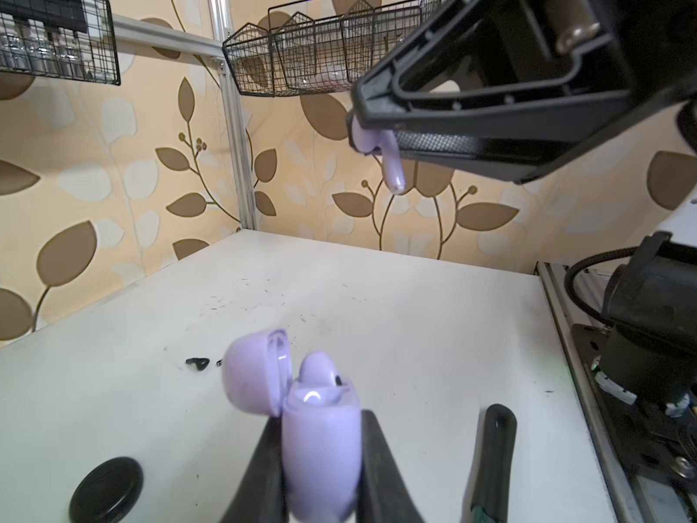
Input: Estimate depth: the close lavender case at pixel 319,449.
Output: Roughly 6.5 centimetres.
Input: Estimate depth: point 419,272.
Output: Roughly 57.3 centimetres.
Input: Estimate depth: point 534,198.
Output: Roughly 58.4 centimetres.
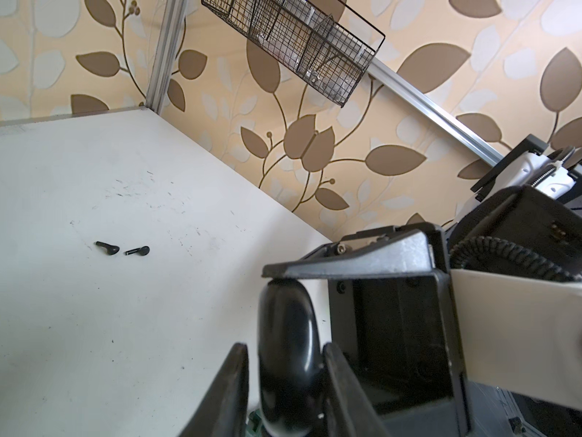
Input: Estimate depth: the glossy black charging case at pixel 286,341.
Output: Roughly 7.3 centimetres.
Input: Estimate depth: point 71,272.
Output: Roughly 31.8 centimetres.
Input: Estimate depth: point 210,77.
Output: Roughly 70.1 centimetres.
